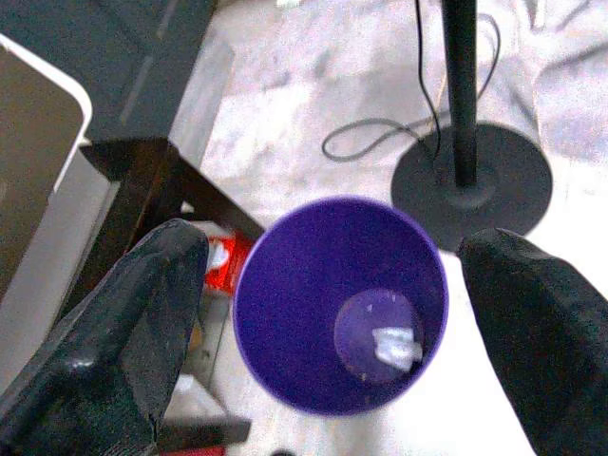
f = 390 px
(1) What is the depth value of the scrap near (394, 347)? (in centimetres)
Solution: Around 68.0 centimetres.
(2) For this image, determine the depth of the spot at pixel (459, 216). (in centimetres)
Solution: Roughly 73.7 centimetres.
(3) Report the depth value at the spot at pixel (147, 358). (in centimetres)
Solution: 6.7 centimetres.
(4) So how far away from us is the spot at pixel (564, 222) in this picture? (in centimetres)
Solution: Looks like 68.2 centimetres.
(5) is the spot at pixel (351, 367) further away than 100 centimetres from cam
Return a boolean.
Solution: False
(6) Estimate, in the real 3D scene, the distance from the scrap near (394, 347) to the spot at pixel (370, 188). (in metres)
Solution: Best guess: 0.343 metres.
